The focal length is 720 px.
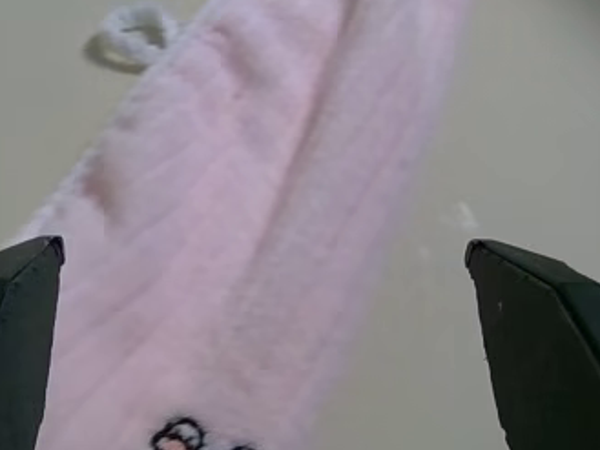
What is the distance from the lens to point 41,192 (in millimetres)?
245

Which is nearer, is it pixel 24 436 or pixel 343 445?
pixel 24 436

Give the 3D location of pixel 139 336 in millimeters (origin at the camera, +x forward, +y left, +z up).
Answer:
(218, 49, -34)

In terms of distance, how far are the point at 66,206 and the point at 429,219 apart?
0.13 m

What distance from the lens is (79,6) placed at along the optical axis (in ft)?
1.00

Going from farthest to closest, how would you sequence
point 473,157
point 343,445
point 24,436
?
point 473,157 > point 343,445 > point 24,436

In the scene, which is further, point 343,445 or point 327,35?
point 327,35

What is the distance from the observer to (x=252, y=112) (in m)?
0.28

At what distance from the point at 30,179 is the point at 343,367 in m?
0.13

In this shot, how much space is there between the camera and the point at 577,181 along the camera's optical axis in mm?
305

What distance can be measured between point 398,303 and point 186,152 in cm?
9.1

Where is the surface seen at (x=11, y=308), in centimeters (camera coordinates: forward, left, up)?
(9.5, 3.9, -1.1)

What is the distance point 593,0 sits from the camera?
0.38 metres

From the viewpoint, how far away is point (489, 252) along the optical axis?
0.12m

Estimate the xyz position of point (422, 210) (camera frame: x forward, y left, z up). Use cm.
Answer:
(27.6, -4.5, 0.6)

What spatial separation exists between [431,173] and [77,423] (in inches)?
6.43

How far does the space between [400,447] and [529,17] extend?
235mm

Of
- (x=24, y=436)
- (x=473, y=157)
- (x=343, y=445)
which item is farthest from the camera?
(x=473, y=157)

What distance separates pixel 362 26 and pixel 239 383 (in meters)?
0.18

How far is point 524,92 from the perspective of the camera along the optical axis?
0.33 metres

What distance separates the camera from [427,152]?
0.29m

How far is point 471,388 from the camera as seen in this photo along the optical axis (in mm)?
239

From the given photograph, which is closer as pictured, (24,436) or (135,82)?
(24,436)
